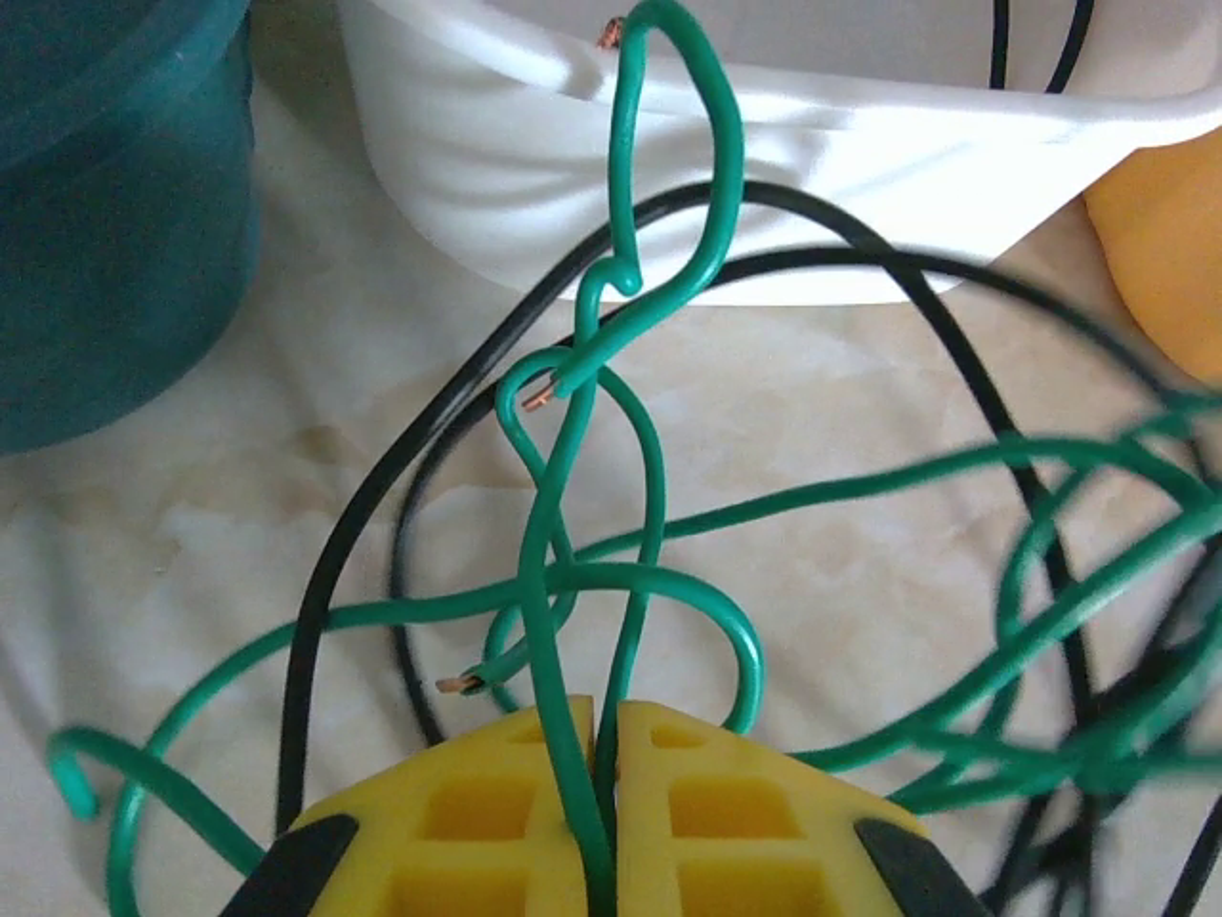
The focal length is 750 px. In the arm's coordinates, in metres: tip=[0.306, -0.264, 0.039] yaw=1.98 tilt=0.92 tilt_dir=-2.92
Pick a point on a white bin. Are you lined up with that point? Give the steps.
White bin: pixel (482, 96)
Where the gripper would land if it went straight down: (563, 754)
Offset right in the image ≈ -0.024 m
Offset up in the image ≈ 0.075 m
Image right, in the arm's axes = (cos(yaw), sin(yaw)) = (cos(1.98), sin(1.98)) = (-0.398, 0.917)
Image up, in the arm's axes = (-sin(yaw), cos(yaw)) = (-0.917, -0.398)
Move = offset right × image right + offset up × image up = -0.024 × (-0.398, 0.917) + 0.075 × (-0.917, -0.398) = (-0.059, -0.052) m
New position = tip + move = (0.306, -0.264) + (-0.059, -0.052) = (0.247, -0.316) m
Length of the move = √((-0.059)² + (-0.052)²) = 0.079 m
Lined up (within 0.02 m)? 0.079 ≥ 0.02, so no
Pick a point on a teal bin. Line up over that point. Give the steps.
Teal bin: pixel (125, 94)
Where the gripper would land if it went straight down: (563, 754)
Offset right in the image ≈ -0.057 m
Offset up in the image ≈ 0.052 m
Image right, in the arm's axes = (cos(yaw), sin(yaw)) = (cos(1.98), sin(1.98)) = (-0.398, 0.917)
Image up, in the arm's axes = (-sin(yaw), cos(yaw)) = (-0.917, -0.398)
Move = offset right × image right + offset up × image up = -0.057 × (-0.398, 0.917) + 0.052 × (-0.917, -0.398) = (-0.025, -0.073) m
New position = tip + move = (0.306, -0.264) + (-0.025, -0.073) = (0.281, -0.337) m
Length of the move = √((-0.025)² + (-0.073)²) = 0.077 m
Already lined up (within 0.02 m)? 0.077 ≥ 0.02, so no
